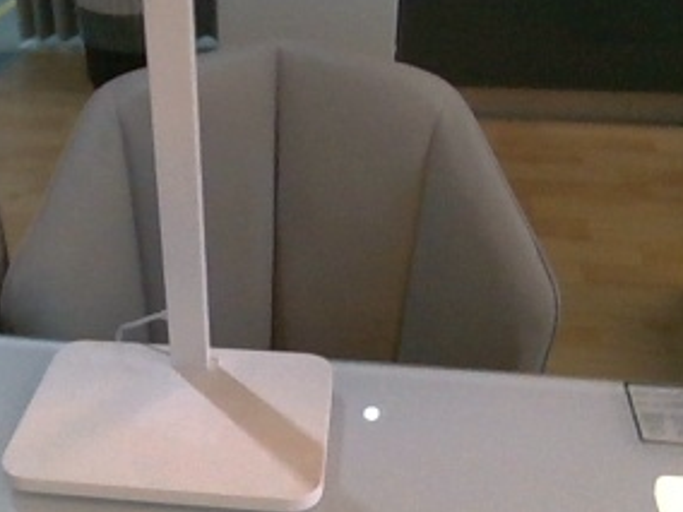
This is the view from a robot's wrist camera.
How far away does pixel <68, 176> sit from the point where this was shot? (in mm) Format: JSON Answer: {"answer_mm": 916}
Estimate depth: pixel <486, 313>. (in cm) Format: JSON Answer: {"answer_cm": 91.5}
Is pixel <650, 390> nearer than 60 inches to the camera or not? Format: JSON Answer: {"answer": true}
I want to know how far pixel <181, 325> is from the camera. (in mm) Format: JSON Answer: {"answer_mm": 729}
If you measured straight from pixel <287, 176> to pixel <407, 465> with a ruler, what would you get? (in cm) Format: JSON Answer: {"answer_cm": 37.8}
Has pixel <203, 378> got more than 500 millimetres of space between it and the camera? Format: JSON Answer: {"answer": true}
